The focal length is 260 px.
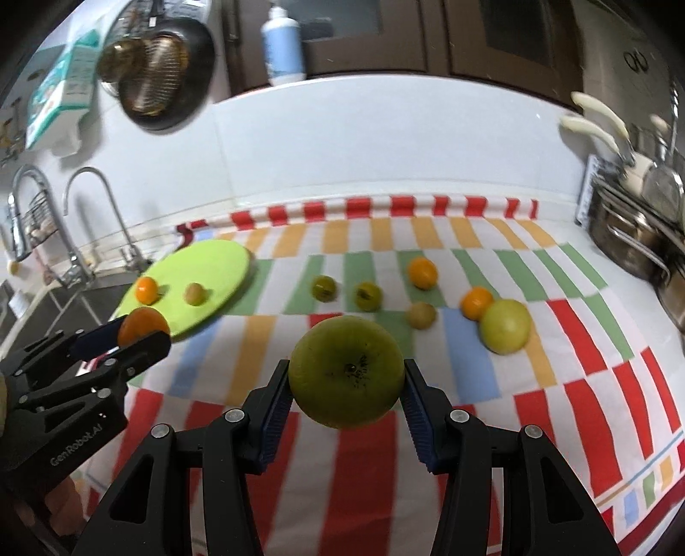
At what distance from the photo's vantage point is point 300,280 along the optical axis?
12.62 inches

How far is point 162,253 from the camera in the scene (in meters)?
0.448

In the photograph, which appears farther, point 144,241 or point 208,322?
point 144,241

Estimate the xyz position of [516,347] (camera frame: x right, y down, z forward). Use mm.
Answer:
(144, 45, 188)

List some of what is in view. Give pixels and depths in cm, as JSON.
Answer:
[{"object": "yellow-green apple", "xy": [504, 325], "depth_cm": 19.1}, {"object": "brown fruit", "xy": [422, 316], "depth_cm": 23.4}, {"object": "green apple", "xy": [345, 372], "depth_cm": 9.2}]

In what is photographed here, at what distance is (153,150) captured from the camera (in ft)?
1.167

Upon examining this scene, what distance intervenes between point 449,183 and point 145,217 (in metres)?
0.639

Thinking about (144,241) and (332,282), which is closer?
(332,282)

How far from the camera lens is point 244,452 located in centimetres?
6.2

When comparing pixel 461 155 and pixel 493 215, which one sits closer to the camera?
pixel 461 155

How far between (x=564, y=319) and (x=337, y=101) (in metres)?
0.434

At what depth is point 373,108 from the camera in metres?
0.335

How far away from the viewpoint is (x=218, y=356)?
237 mm

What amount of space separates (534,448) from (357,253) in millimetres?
322

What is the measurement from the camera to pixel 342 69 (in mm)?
337

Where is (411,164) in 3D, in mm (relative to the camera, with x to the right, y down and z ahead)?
(109, -219, 396)

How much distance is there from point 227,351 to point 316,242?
215mm

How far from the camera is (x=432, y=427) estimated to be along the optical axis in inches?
2.73
